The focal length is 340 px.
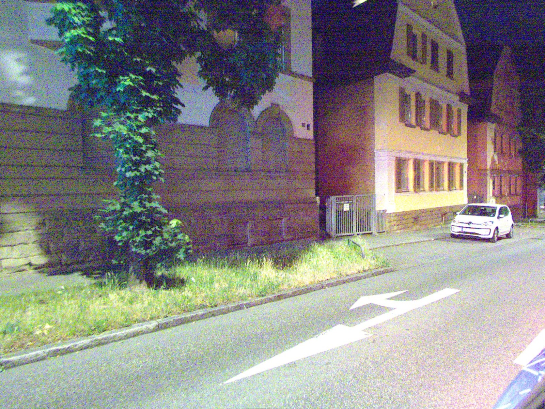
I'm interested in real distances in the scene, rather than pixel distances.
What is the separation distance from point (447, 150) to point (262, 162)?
43.6 ft

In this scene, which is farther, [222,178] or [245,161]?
[245,161]

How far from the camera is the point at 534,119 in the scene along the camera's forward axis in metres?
23.3

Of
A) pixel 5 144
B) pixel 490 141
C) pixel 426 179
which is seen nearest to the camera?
pixel 5 144

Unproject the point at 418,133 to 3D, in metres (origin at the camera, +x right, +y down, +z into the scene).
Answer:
(7.03, -3.32, 16.50)

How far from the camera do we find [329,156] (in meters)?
17.1

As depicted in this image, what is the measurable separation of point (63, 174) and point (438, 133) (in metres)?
17.4

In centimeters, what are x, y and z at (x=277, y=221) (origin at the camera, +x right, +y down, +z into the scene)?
(13, 50, 1046)

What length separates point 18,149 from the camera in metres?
6.02

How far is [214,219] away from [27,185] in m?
4.11

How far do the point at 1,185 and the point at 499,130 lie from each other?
29056mm

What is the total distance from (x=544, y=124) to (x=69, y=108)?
27579 mm

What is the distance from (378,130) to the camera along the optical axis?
15028 millimetres

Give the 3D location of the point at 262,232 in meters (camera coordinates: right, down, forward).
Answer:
(-0.31, 0.80, 9.91)

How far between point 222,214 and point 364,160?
8975 millimetres

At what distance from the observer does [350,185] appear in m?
16.3

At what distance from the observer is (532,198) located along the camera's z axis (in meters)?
34.2

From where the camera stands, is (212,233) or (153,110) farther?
(212,233)

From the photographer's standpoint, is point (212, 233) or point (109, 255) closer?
point (109, 255)

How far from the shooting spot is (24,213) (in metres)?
6.12

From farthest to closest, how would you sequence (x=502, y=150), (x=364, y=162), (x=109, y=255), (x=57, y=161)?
(x=502, y=150), (x=364, y=162), (x=109, y=255), (x=57, y=161)

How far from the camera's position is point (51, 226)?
636cm

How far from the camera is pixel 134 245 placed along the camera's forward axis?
478 cm
